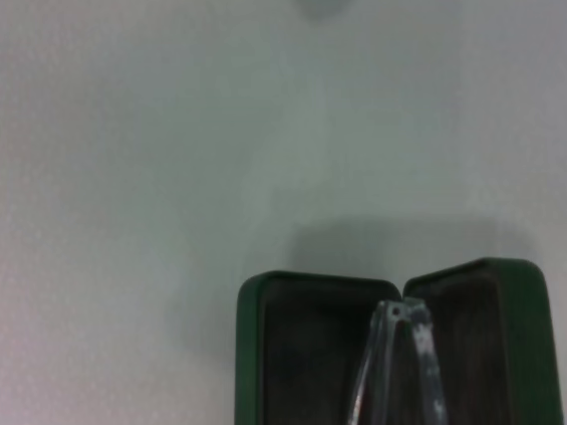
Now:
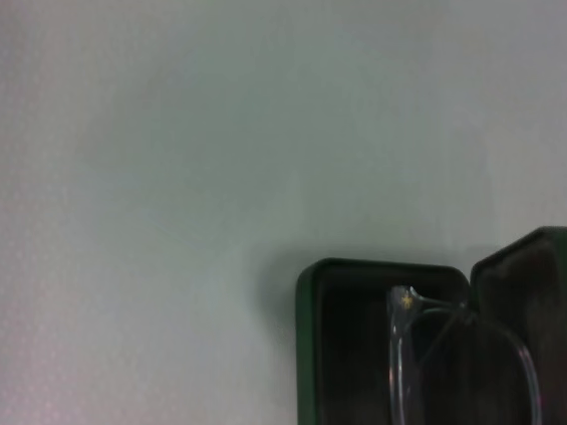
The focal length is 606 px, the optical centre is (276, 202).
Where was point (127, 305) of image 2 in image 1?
[58, 321]
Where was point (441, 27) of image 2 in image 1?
[392, 37]
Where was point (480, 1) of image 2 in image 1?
[435, 9]
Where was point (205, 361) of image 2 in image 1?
[133, 374]
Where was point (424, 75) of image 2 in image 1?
[372, 87]
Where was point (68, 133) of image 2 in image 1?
[5, 151]
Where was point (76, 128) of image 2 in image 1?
[14, 146]
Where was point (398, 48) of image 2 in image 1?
[347, 60]
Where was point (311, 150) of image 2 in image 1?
[251, 164]
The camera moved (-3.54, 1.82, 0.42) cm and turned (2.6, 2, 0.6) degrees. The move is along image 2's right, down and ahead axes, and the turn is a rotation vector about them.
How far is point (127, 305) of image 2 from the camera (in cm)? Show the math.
In image 1: (58, 321)
Lens distortion: small
Corrected for the turn = (58, 321) rotated by (-2.6, -2, -0.6) degrees = (33, 354)
Disparity in x = 33 - 127 = -94 px
Pixels from centre = 33 - 276 = -243 px
Depth = (focal length × move right - pixels from centre × move ahead) / disparity = (606 × (-3.54) - (-243) × 0.42) / (-94) = (-2145.24 - (-102.06)) / (-94) = -2043.18 / (-94) = 21.7 cm
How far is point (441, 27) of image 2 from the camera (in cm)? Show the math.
In image 1: (392, 37)
Lens distortion: small
Corrected for the turn = (392, 37) rotated by (-2.6, -2, -0.6) degrees = (367, 66)
Disparity in x = 367 - 441 = -74 px
Pixels from centre = 367 - 276 = 91 px
Depth = (focal length × move right - pixels from centre × move ahead) / disparity = (606 × (-3.54) - 91 × 0.42) / (-74) = (-2145.24 - 38.22) / (-74) = -2183.46 / (-74) = 29.5 cm
